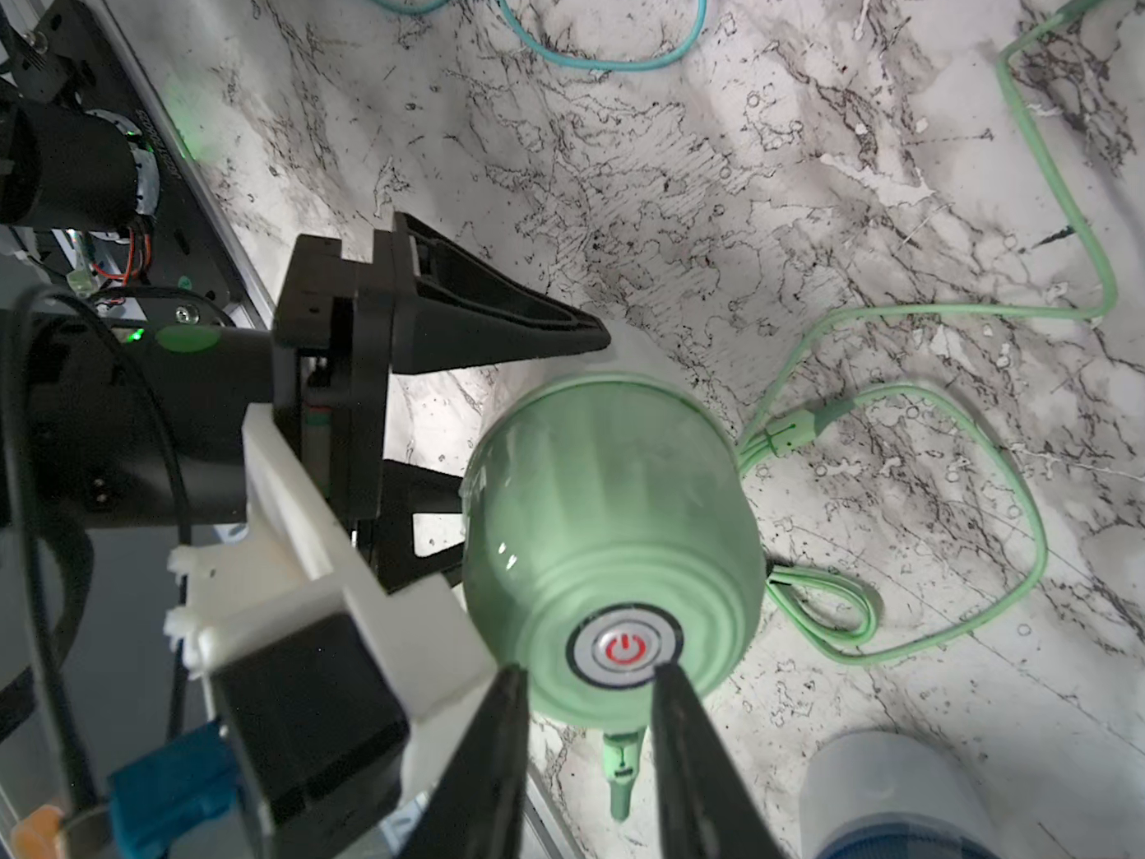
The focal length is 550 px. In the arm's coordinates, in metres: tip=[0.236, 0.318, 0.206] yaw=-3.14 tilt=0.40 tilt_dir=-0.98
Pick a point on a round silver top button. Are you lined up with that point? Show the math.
Round silver top button: at (624, 647)
Where the gripper would land: (627, 604)
Error right in the image ≈ -0.001 m
Error up in the image ≈ -0.014 m
Image right, in the arm's axes = (cos(yaw), sin(yaw)) = (cos(-3.14), sin(-3.14)) = (-1.000, -0.002)
Image up, in the arm's axes = (-sin(yaw), cos(yaw)) = (0.002, -1.000)
Move = error right * image right + error up * image up = -0.001 * (-1.000, -0.002) + (-0.014) * (0.002, -1.000) = (0.001, 0.014) m
Target = tip + move = (0.236, 0.318) + (0.001, 0.014) = (0.237, 0.332) m
Length of the move = sqrt(0.001^2 + 0.014^2) = 0.014 m
Lined up (within 0.02 m)? 0.014 < 0.02, so yes
